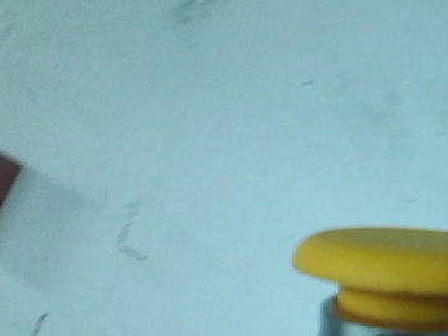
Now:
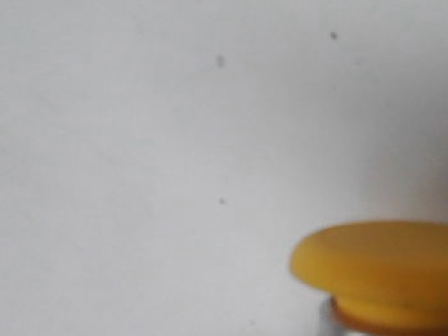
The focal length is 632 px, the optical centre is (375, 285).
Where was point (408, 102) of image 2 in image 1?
hidden
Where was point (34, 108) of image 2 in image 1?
[203, 243]
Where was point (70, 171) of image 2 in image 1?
[210, 267]
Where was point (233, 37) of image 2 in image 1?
[280, 229]
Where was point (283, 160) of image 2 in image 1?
[289, 272]
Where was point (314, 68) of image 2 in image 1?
hidden
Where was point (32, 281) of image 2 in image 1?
[184, 306]
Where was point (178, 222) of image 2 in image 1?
[245, 290]
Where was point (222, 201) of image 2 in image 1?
[263, 284]
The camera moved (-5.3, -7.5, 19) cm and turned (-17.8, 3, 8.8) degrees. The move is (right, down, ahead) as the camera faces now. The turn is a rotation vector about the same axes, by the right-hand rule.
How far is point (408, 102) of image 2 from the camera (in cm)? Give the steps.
Same point in image 1: hidden, so can't triangulate
Depth ≈ 11.5 cm
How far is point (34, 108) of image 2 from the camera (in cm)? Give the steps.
Same point in image 1: (203, 243)
Lens distortion: small
Without the rotation = (203, 243) rotated by (17.8, -3, -8.8) degrees = (133, 66)
Parallax in x = 133 - 34 = 99 px
Pixels from centre = 133 - 375 = -242 px
Depth = (focal length * move right - pixels from centre * move ahead) / parallax = (632 * (-5.3) - (-242) * 19) / 99 = (-3349.6 - (-4598)) / 99 = 1248.4 / 99 = 12.6 cm
